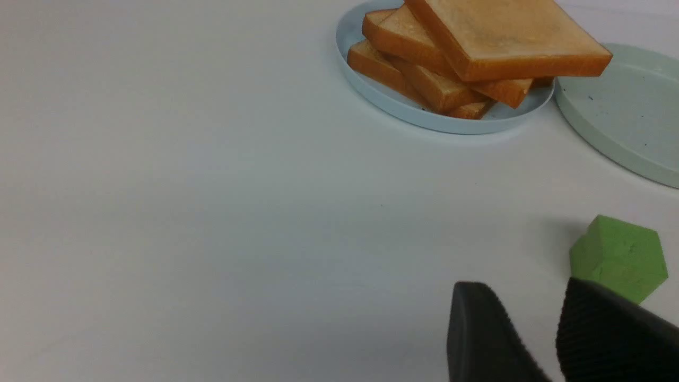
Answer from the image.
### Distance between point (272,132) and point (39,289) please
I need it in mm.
167

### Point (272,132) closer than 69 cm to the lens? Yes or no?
yes

